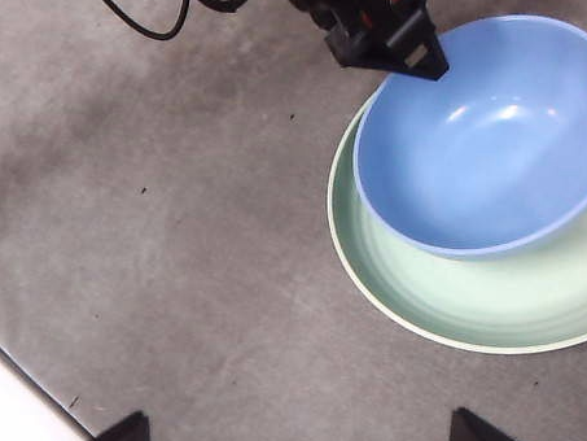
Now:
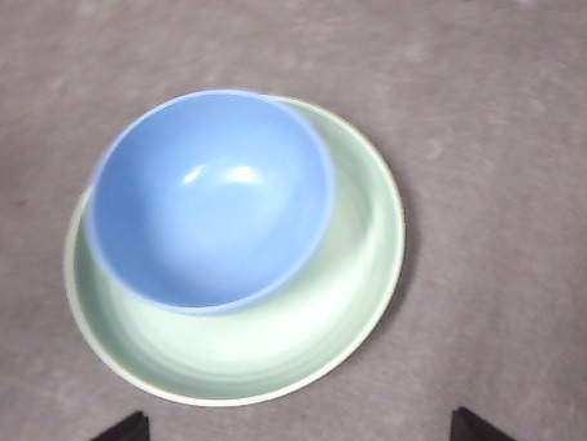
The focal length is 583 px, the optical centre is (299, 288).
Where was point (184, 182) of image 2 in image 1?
[456, 116]
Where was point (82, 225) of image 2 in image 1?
[346, 146]
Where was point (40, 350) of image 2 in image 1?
[287, 255]
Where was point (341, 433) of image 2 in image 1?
[575, 410]
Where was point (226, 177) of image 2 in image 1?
[500, 117]
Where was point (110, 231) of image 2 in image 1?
[379, 153]
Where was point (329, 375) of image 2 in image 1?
[575, 347]
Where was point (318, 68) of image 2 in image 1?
out of view
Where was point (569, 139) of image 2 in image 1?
out of view
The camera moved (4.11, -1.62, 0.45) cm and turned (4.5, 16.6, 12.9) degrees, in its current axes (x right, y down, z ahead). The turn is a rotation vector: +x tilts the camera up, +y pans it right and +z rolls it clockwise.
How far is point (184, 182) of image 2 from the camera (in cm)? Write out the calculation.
Match in image 1: (456, 116)
Lens distortion: small
Without the rotation = (456, 116) rotated by (-4.5, -16.6, -12.9) degrees = (248, 158)
Parallax in x = 248 − 184 = 64 px
Pixels from centre = 248 − 299 = -51 px
Depth = (focal length × move right − pixels from centre × move ahead) ÷ parallax = (583 × 4.11 − (-51) × 0.45) ÷ 64 = (2396.13 − (-22.95)) ÷ 64 = 2419.08 ÷ 64 = 37.8 cm
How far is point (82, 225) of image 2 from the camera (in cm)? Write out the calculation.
Match in image 1: (346, 146)
Lens distortion: small
Without the rotation = (346, 146) rotated by (-4.5, -16.6, -12.9) degrees = (149, 203)
Parallax in x = 149 − 82 = 67 px
Pixels from centre = 149 − 299 = -150 px
Depth = (focal length × move right − pixels from centre × move ahead) ÷ parallax = (583 × 4.11 − (-150) × 0.45) ÷ 67 = (2396.13 − (-67.5)) ÷ 67 = 2463.63 ÷ 67 = 36.8 cm
